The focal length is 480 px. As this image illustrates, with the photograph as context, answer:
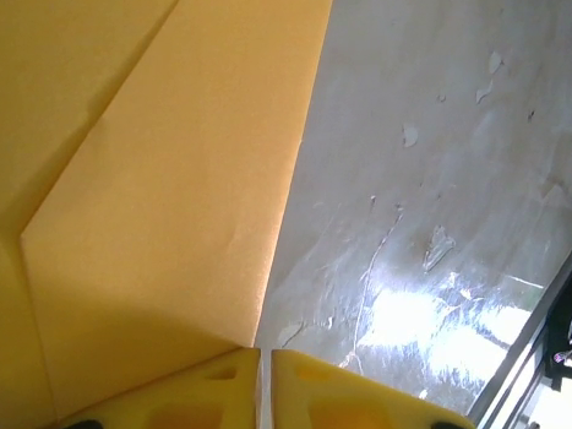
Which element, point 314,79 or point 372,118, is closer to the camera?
point 314,79

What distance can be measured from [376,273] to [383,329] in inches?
0.79

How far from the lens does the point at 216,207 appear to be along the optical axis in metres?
0.076

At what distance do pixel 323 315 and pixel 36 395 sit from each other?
64 millimetres

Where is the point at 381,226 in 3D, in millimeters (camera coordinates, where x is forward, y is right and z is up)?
(120, 23, -3)

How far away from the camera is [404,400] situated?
73 millimetres

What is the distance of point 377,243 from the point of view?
12.0cm

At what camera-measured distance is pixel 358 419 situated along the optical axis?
0.074 metres

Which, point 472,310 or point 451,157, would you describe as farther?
point 472,310

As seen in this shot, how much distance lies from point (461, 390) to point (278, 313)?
131mm

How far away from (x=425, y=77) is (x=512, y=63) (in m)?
0.054

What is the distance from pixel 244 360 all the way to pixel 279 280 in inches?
0.71

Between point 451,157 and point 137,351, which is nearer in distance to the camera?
point 137,351

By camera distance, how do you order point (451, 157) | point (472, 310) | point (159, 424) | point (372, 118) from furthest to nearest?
1. point (472, 310)
2. point (451, 157)
3. point (372, 118)
4. point (159, 424)

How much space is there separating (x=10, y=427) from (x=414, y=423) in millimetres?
53

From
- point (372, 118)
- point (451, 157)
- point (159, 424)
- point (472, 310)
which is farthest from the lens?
point (472, 310)

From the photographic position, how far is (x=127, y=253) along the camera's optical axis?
0.066m

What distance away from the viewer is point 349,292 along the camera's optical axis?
117 millimetres

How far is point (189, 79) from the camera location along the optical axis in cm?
6.6

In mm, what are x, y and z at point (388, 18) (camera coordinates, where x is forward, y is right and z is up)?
(101, 22, 41)

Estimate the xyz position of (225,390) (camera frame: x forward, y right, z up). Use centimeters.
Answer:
(7.4, -0.9, -2.7)

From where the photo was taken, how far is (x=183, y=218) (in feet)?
0.235

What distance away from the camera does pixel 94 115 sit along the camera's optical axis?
58mm
